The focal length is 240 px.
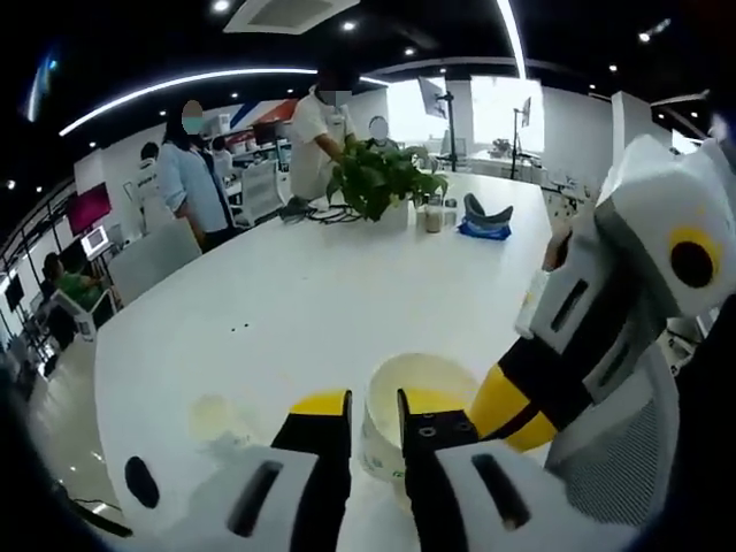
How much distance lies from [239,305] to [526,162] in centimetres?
363.4

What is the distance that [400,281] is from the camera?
57.2cm

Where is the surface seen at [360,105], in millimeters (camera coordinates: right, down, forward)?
(-326, -4433, 5200)

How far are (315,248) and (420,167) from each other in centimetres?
42.3

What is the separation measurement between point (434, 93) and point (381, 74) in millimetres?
4098

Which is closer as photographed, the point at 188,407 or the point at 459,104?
the point at 188,407

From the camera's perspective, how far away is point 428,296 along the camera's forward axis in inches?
20.25

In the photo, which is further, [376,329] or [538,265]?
[538,265]

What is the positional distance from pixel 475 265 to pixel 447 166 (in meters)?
1.906

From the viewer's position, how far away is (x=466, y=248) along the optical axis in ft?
2.218

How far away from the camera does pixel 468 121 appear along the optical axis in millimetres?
4355

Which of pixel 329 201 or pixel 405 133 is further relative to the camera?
pixel 405 133

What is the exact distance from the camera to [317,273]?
63.7 centimetres

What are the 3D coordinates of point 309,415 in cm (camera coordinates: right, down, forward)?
(-2.4, 5.3, 8.0)

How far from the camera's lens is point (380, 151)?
719mm

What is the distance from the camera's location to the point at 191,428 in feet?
0.853

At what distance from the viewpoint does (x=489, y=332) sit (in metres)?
0.404

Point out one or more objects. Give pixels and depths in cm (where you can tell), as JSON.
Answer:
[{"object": "potted plant", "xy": [385, 178], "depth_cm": 67.3}, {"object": "white table", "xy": [288, 299], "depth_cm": 54.7}, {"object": "white paper cup", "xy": [403, 373]}]
